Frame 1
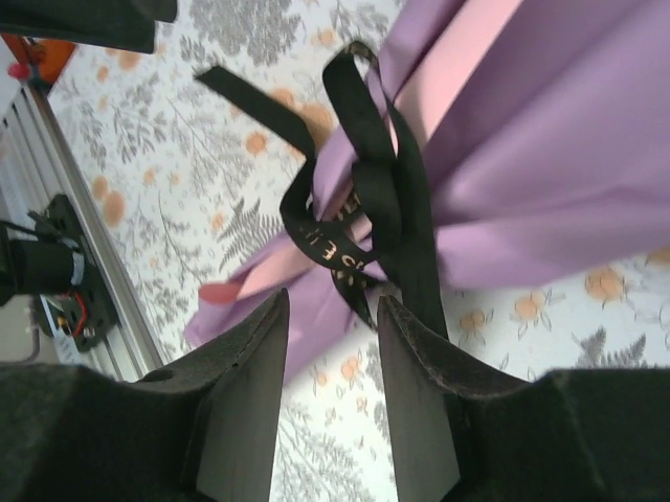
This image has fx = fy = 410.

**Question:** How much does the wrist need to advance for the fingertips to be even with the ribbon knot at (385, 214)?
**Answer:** Roughly 8.1cm ahead of the tips.

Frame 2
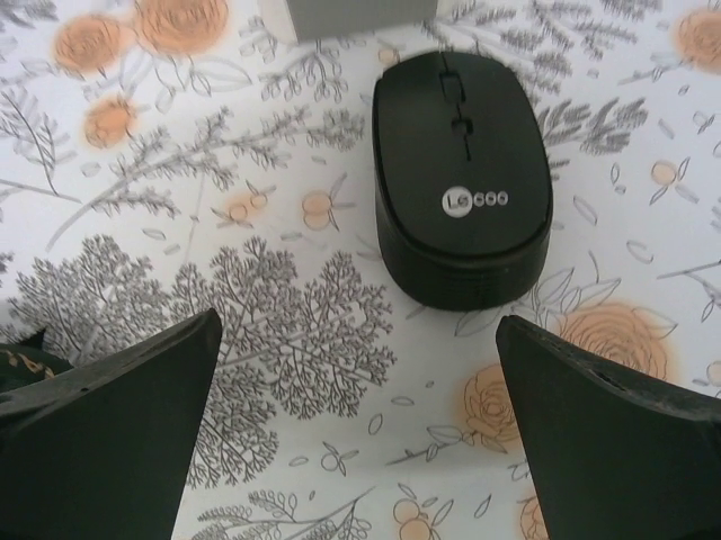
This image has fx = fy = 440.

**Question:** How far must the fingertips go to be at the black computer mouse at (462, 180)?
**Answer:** The fingertips are 5.8cm from the black computer mouse at (462, 180).

